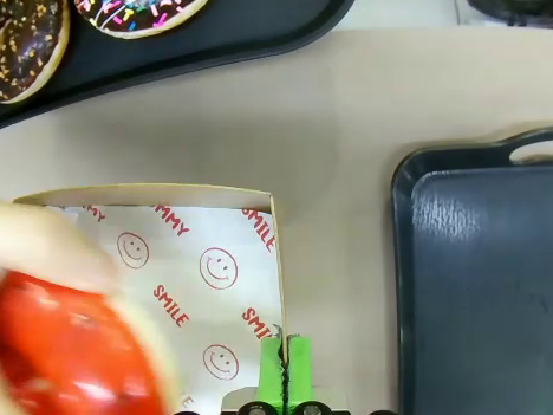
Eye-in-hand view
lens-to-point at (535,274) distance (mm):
323
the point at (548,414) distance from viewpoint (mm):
335
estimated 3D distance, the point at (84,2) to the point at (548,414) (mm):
589
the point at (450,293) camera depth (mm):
335
